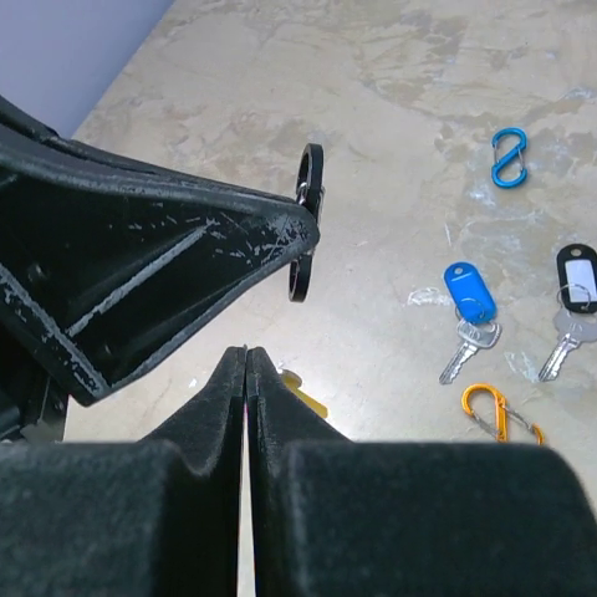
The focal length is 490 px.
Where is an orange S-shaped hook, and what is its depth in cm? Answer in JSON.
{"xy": [505, 411], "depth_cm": 29.2}
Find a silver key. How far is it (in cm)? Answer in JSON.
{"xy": [577, 328], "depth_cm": 29.0}
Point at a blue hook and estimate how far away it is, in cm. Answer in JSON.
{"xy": [516, 152], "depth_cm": 35.0}
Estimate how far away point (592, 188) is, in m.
0.321
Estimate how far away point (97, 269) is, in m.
0.136
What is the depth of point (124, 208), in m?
0.131
